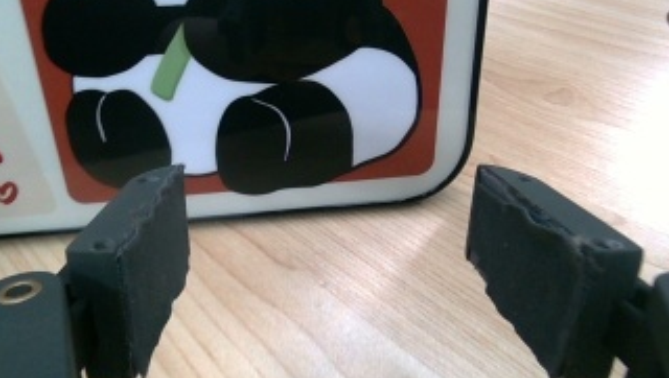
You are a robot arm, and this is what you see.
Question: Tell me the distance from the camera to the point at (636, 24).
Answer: Around 26.7 cm

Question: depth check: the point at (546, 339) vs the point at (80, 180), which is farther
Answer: The point at (80, 180)

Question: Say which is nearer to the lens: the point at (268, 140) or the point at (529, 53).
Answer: The point at (268, 140)

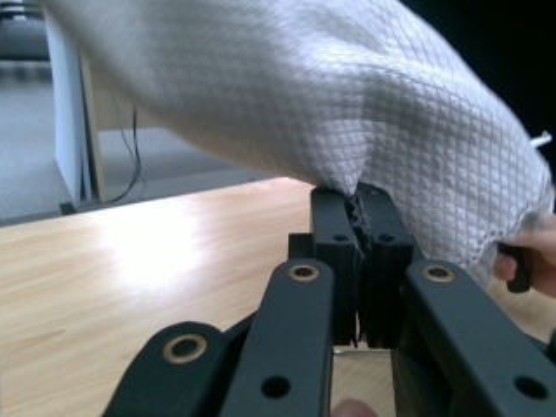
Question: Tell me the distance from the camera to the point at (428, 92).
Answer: Around 10.2 cm

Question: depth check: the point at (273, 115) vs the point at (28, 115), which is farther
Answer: The point at (28, 115)

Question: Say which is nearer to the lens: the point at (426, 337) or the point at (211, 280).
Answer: The point at (426, 337)

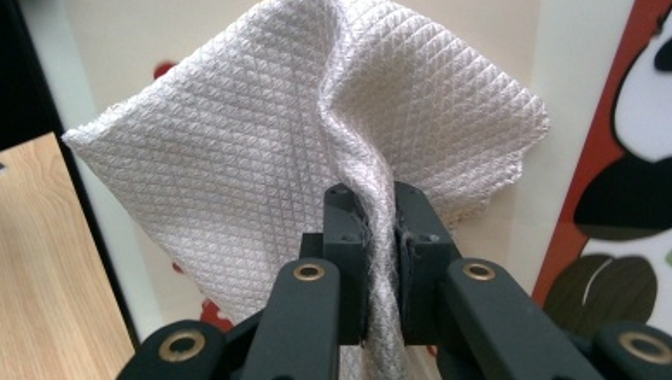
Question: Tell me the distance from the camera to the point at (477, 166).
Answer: Around 9.8 cm

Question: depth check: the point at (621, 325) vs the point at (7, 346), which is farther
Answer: The point at (7, 346)

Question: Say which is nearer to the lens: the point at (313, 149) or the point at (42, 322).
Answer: The point at (313, 149)

